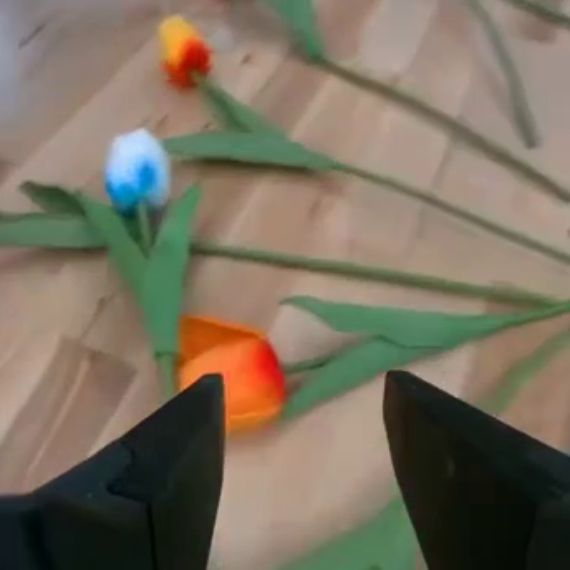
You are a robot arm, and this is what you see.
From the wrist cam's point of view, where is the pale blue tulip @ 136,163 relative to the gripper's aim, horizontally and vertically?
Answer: 71 mm to the left; 30 mm up
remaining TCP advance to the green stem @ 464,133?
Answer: roughly 243 mm
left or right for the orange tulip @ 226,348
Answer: left
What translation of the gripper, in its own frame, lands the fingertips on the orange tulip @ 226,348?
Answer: 24 mm to the left; 32 mm down; 93 mm forward
